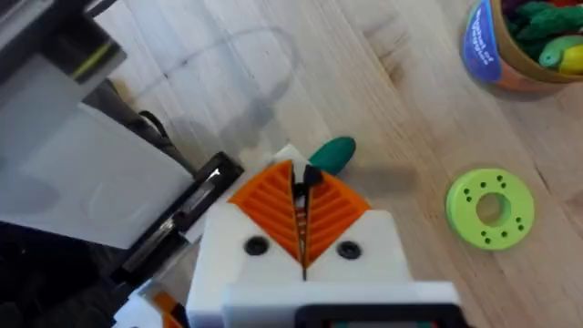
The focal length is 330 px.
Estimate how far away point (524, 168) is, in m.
0.377
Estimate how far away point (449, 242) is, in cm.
37.9
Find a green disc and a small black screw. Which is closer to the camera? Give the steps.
Green disc: pixel (496, 236), depth ≈ 35.8 cm
Small black screw: pixel (256, 244), depth ≈ 14.1 cm
Depths: 14.1 < 35.8
Closer: small black screw
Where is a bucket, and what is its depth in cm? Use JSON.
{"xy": [496, 62], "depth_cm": 31.8}
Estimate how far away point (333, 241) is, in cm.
14.6
